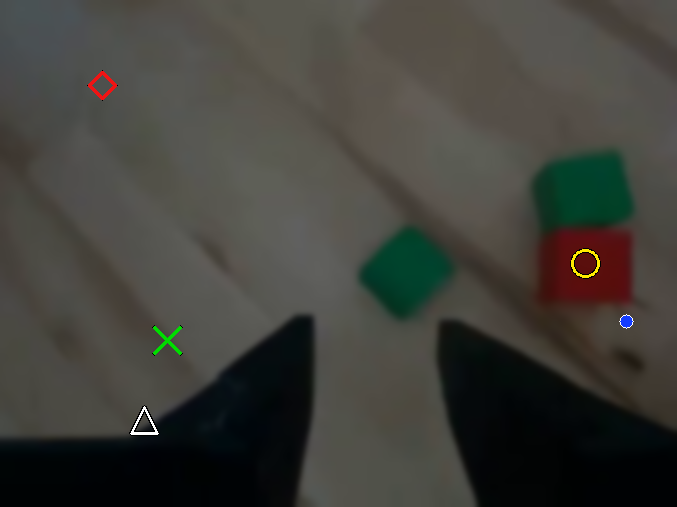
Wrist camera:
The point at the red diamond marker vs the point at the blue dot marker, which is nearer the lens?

point at the blue dot marker

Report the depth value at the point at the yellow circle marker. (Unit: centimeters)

20.3

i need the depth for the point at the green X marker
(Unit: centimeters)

25.6

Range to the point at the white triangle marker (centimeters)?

25.3

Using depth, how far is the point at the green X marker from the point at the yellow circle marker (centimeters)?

20.1

